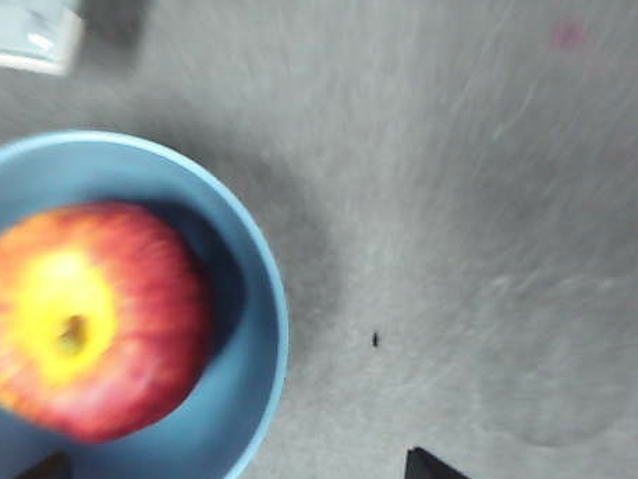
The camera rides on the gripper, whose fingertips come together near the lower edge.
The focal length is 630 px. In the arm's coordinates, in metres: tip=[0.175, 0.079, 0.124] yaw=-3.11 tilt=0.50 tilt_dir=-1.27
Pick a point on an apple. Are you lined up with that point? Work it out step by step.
Apple: pixel (85, 319)
Where the gripper would land: (265, 448)
Offset right in the picture ~ -0.049 m
Offset up in the picture ~ 0.035 m
Picture right, in the arm's axes = (cos(yaw), sin(yaw)) = (cos(-3.11), sin(-3.11)) = (-1.000, -0.032)
Picture up, in the arm's axes = (-sin(yaw), cos(yaw)) = (0.032, -1.000)
Move = offset right * picture right + offset up * picture up = -0.049 * (-1.000, -0.032) + 0.035 * (0.032, -1.000) = (0.050, -0.033) m
Goal = tip + move = (0.175, 0.079) + (0.050, -0.033) = (0.225, 0.046) m
Length of the move = sqrt(0.050**2 + (-0.033)**2) = 0.060 m
Lined up (within 0.02 m)? 0.060 >= 0.02, so no
